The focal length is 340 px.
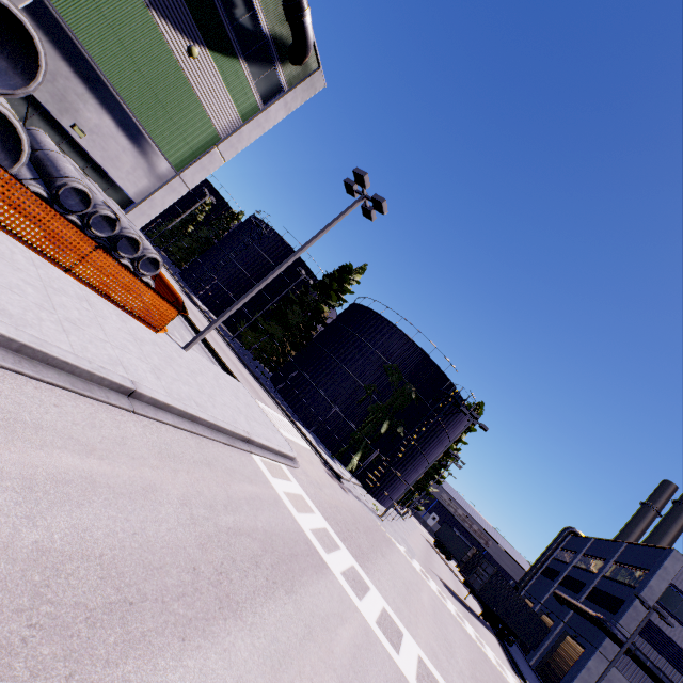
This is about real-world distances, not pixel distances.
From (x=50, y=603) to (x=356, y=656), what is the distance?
239 inches

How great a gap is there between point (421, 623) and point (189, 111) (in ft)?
78.4

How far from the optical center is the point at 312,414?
29984 millimetres

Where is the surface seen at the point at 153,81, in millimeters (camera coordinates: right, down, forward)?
(-8192, -11301, 14852)

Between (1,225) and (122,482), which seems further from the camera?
(1,225)

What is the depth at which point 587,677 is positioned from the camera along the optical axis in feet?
83.3

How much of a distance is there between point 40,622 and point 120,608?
80cm

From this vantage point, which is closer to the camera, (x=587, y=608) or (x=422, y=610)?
(x=422, y=610)

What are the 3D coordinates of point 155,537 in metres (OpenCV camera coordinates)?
(-2.53, 2.66, 4.64)

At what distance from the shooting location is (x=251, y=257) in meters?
40.9

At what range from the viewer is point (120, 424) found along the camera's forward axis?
6.06m

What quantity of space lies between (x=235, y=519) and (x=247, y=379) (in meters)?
16.9

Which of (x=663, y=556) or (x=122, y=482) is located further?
(x=663, y=556)

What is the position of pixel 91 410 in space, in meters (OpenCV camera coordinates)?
(-4.15, 1.14, 5.66)

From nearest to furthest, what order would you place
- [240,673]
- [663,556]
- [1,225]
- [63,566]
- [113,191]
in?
1. [63,566]
2. [240,673]
3. [1,225]
4. [113,191]
5. [663,556]

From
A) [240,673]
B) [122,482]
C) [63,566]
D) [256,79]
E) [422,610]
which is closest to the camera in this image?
[63,566]

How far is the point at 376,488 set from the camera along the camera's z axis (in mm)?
30312

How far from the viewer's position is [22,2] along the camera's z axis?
37.1ft

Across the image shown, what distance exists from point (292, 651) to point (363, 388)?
82.4 feet

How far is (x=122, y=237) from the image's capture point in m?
12.2

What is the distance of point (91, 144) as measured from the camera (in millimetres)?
14766

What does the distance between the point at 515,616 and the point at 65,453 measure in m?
36.9

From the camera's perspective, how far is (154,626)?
11.9ft
